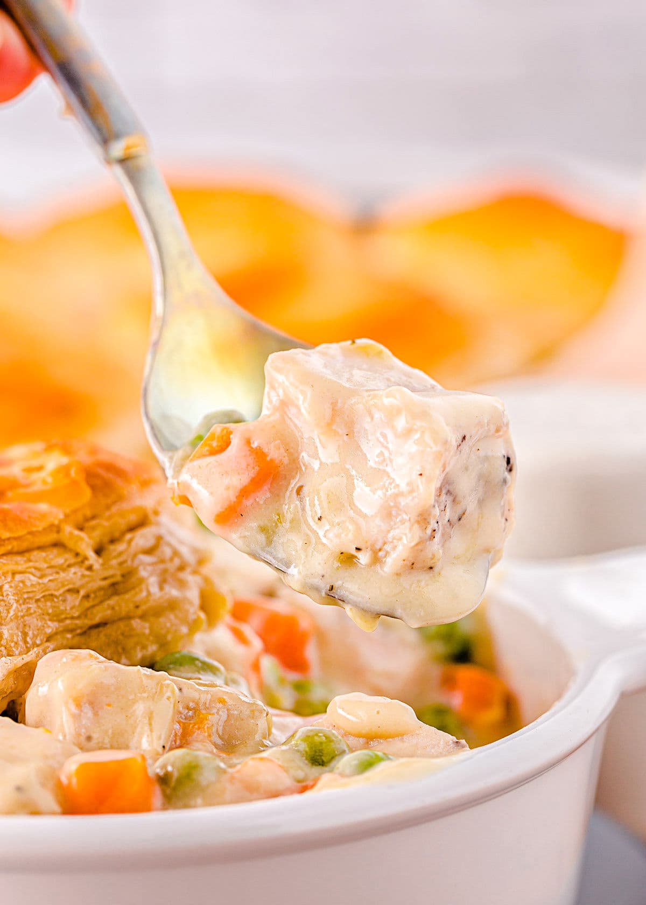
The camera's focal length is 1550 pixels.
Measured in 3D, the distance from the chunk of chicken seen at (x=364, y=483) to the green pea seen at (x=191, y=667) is 4 centimeters.
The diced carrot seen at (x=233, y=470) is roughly 1 centimeter across.
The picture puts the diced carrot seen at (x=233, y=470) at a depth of 19 centimeters.
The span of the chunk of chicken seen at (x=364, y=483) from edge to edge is 3 centimeters.
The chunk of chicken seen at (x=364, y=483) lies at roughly 19 centimeters from the camera.
